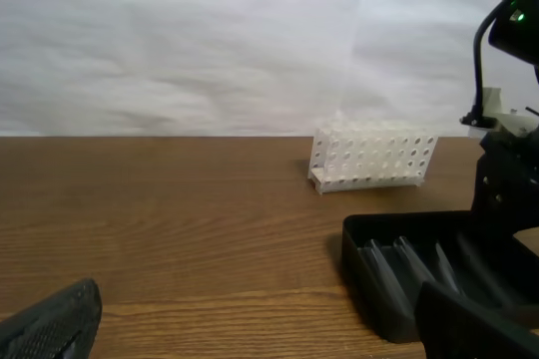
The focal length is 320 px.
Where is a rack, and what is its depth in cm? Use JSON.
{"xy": [372, 158], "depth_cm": 47.6}
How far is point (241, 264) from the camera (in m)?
0.344
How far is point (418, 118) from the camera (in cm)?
68.2
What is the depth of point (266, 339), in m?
0.273
